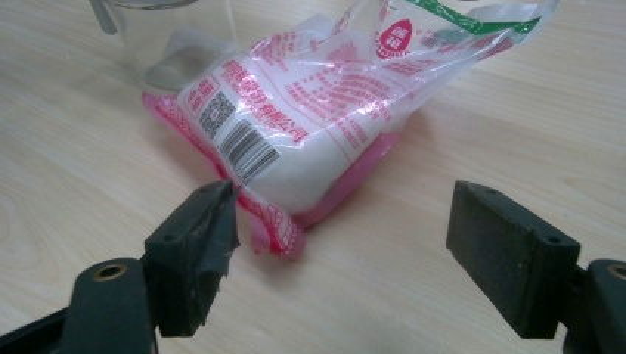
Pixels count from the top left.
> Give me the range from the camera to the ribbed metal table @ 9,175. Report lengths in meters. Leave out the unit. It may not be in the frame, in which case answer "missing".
missing
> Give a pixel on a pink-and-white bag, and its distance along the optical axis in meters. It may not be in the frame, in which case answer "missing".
318,111, 0.159 meters
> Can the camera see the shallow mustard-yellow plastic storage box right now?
no
